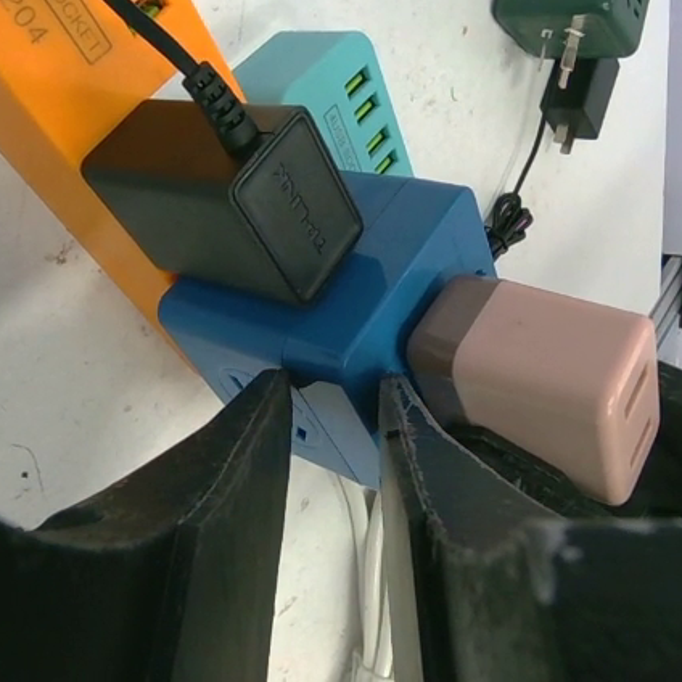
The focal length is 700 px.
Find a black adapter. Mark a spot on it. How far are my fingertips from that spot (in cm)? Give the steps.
Where the fingertips would meet: at (330, 384), depth ~ 14.9 cm
Black adapter: at (242, 222), depth ~ 12.7 cm
Forward = object depth - fingertip depth = 12.7 - 14.9 = -2.2 cm
Right of the fingertips ~ -1.5 cm
Down from the fingertips ~ -3.2 cm
Total distance = sqrt(forward**2 + right**2 + down**2) = sqrt((-2.2)**2 + (-1.5)**2 + (-3.2)**2) = 4.2 cm
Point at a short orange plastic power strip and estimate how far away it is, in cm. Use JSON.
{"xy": [39, 61], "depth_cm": 13.8}
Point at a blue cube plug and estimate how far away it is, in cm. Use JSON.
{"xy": [242, 335], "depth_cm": 14.8}
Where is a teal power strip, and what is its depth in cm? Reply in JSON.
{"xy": [314, 69], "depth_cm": 20.2}
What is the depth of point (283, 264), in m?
0.134
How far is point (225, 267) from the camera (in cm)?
14.5
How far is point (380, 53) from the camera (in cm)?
27.2
